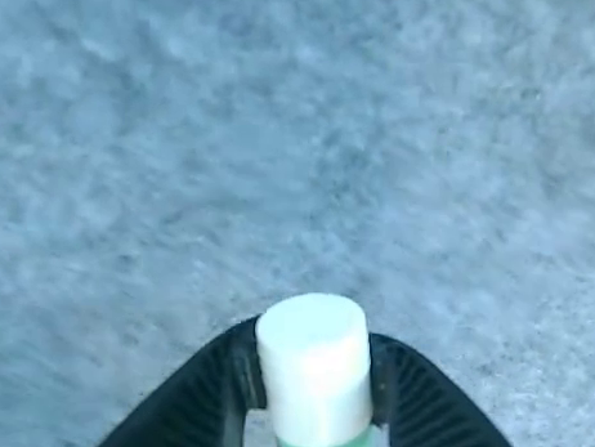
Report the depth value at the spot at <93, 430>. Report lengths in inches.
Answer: about 6.8 inches
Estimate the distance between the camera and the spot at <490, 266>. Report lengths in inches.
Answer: about 5.4 inches
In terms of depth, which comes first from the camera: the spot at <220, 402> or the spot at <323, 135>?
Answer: the spot at <220, 402>
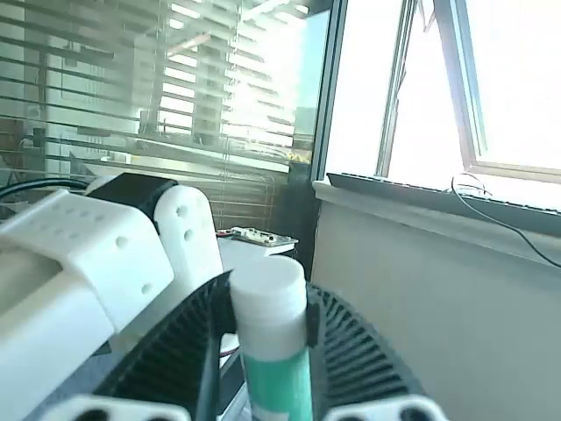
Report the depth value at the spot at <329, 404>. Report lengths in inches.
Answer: about 3.1 inches
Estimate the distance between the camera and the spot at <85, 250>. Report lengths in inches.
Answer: about 4.6 inches
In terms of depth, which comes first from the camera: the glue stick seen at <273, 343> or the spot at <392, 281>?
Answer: the glue stick seen at <273, 343>
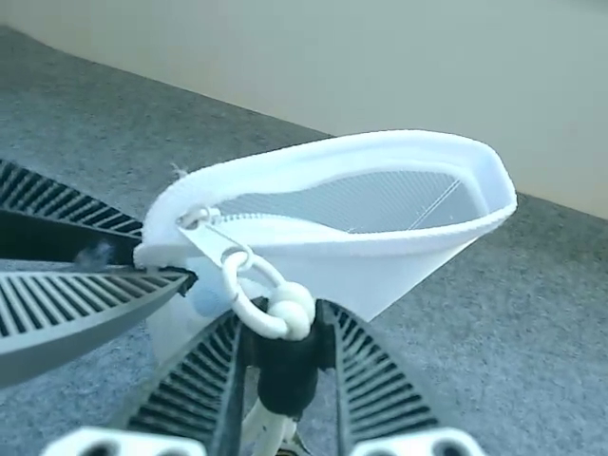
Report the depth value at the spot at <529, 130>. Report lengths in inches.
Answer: about 18.5 inches
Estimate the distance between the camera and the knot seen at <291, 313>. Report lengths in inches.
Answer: about 4.5 inches
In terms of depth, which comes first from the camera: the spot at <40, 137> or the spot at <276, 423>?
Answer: the spot at <276, 423>
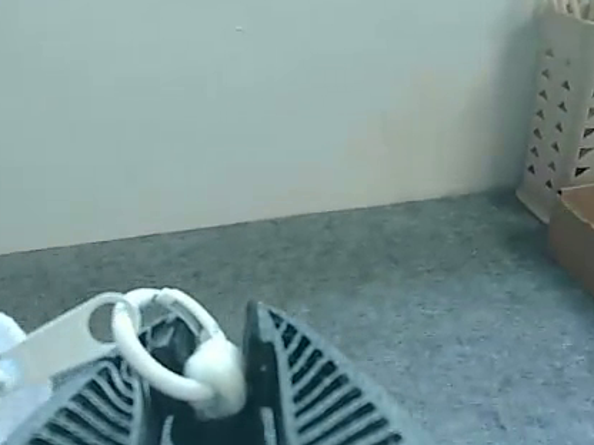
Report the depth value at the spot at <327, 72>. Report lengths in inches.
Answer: about 24.4 inches
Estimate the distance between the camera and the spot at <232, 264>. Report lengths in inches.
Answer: about 24.2 inches
